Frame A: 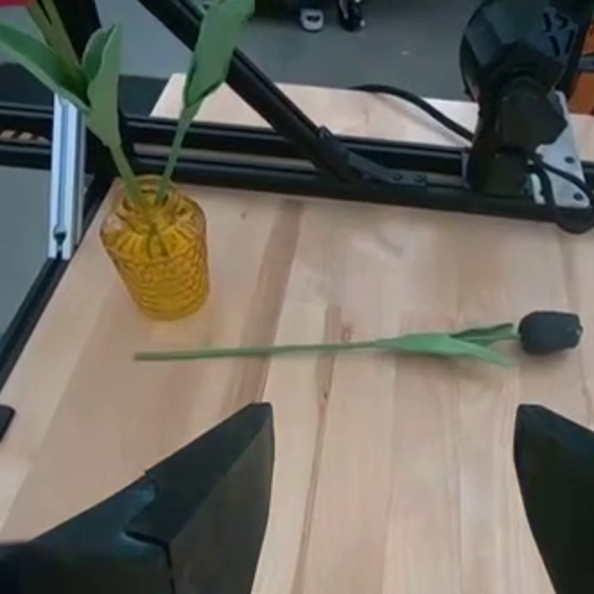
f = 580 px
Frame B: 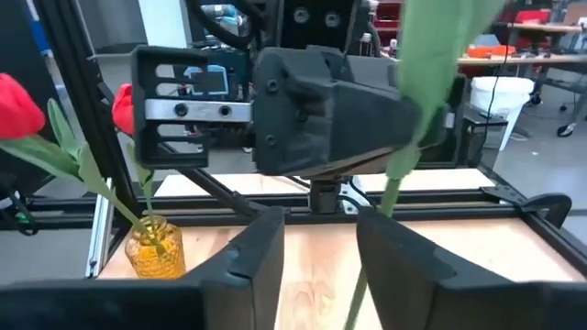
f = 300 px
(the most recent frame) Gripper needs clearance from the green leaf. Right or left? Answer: Right
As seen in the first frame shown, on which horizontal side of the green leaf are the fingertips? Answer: Right
